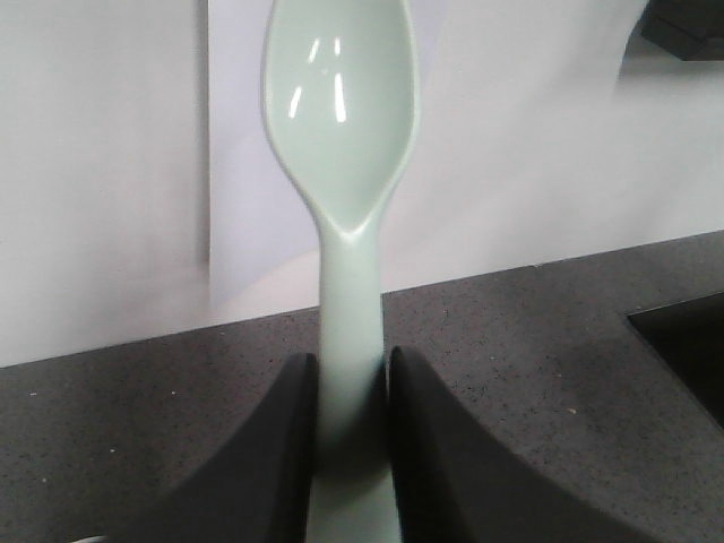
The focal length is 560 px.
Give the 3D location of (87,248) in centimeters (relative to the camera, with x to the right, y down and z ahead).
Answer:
(-21.7, 0.1, 46.5)

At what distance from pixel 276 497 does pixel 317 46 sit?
9.4 cm

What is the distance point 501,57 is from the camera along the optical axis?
0.483 meters

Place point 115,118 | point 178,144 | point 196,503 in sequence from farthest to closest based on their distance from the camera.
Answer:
1. point 178,144
2. point 115,118
3. point 196,503

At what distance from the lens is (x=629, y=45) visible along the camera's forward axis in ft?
1.726

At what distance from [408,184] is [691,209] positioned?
0.464 metres

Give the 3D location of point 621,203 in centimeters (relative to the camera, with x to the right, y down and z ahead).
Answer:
(33.8, -5.5, 69.7)

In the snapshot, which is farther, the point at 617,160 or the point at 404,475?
the point at 617,160

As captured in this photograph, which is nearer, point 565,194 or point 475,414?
point 475,414

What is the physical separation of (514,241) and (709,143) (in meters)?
0.264

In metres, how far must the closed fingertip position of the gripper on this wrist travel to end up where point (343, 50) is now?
0.074

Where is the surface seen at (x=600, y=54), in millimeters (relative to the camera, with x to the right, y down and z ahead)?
(232, -179, 521)

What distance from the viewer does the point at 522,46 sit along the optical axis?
0.484m

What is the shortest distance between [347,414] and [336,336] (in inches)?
0.62

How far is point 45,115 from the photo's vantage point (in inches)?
15.00

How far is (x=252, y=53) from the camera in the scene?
36.4 cm

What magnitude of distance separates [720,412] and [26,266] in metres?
0.682

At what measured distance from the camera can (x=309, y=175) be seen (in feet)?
0.396

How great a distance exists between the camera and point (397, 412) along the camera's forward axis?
93 mm

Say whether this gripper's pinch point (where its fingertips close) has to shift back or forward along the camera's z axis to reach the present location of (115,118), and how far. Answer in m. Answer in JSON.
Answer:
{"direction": "forward", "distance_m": 0.277}

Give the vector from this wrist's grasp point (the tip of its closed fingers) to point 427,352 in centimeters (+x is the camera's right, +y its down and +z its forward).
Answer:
(8.3, 8.2, 47.5)

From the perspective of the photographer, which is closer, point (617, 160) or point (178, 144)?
point (178, 144)

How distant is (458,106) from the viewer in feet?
1.649

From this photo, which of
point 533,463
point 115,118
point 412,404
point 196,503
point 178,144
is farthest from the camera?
point 533,463

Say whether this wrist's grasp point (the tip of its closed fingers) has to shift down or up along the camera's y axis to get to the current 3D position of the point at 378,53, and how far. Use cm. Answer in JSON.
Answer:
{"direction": "up", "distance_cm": 7.3}

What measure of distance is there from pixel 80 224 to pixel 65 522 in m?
0.230

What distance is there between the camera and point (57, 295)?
487 millimetres
